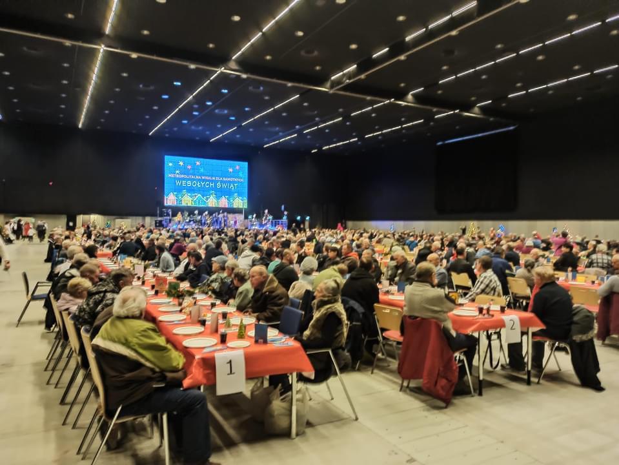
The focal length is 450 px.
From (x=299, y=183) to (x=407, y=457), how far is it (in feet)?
87.4

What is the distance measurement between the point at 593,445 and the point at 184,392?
290 cm

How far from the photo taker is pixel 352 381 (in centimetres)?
450

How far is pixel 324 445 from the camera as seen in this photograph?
3178 millimetres

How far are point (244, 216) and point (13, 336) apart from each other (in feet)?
69.4

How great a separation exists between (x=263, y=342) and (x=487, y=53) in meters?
11.0

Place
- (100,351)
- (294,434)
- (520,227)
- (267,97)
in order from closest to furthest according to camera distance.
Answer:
(100,351), (294,434), (267,97), (520,227)

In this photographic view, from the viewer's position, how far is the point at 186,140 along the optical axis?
84.4ft

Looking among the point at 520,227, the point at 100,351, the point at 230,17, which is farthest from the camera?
the point at 520,227

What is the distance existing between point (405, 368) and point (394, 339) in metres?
0.40

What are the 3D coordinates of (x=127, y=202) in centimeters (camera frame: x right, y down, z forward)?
(-984, -162, 2425)

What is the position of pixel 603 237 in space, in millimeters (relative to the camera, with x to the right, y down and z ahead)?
(10465, 195, 15945)

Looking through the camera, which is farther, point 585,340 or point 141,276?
point 141,276

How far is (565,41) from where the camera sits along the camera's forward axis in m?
10.6

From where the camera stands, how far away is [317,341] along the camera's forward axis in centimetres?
358

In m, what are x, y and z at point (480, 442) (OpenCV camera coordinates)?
(1.24, 1.52, 3.25)

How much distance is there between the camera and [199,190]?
25938mm

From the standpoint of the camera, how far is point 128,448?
10.3ft

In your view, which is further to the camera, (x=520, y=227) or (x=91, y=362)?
(x=520, y=227)

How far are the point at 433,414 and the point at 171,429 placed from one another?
6.90ft

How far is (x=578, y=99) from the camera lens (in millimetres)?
15891

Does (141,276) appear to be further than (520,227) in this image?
No

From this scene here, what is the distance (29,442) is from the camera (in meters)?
3.20
